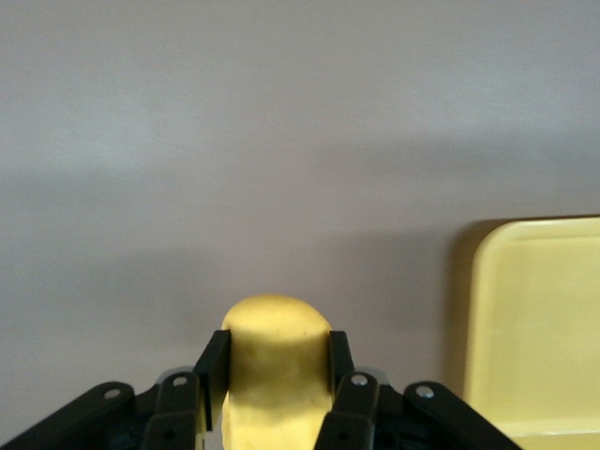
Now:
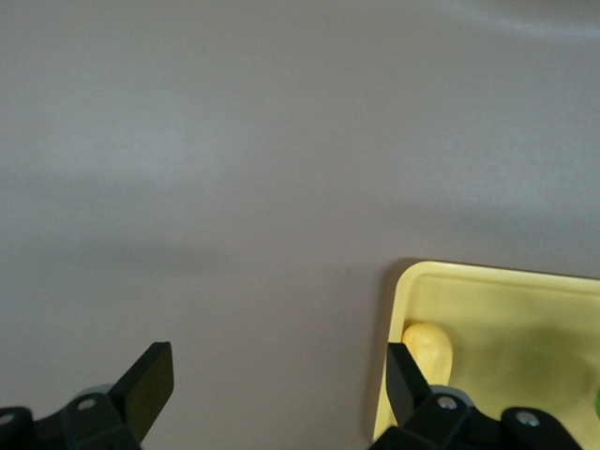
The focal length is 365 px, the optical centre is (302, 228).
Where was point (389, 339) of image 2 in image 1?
[472, 333]
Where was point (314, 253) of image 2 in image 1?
[354, 233]
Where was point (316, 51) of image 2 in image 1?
out of view
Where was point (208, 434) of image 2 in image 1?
out of view
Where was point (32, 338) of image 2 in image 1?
out of view
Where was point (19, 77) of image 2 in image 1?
out of view
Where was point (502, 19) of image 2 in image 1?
out of view
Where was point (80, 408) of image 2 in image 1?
on the gripper
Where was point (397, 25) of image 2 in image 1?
out of view
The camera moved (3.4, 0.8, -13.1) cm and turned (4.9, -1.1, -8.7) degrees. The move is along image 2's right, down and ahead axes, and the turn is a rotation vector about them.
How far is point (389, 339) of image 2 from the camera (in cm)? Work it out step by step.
Same point in image 1: (472, 333)
Lens distortion: small
Corrected for the turn = (472, 333) rotated by (-4.9, 1.1, 8.7) degrees = (465, 395)
Shift in x = 465 - 389 = 76 px
Pixels from centre = 465 - 302 = 163 px
Depth = (focal length × move right - pixels from centre × move ahead) / shift = (365 × 3.4 - 163 × (-13.1)) / 76 = (1241 - (-2135.3)) / 76 = 3376.3 / 76 = 44.4 cm
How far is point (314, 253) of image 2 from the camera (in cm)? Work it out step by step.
Same point in image 1: (354, 233)
Lens distortion: small
Corrected for the turn = (354, 233) rotated by (-4.9, 1.1, 8.7) degrees = (358, 273)
Shift in x = 358 - 314 = 44 px
Pixels from centre = 358 - 302 = 56 px
Depth = (focal length × move right - pixels from centre × move ahead) / shift = (365 × 3.4 - 56 × (-13.1)) / 44 = (1241 - (-733.6)) / 44 = 1974.6 / 44 = 44.9 cm
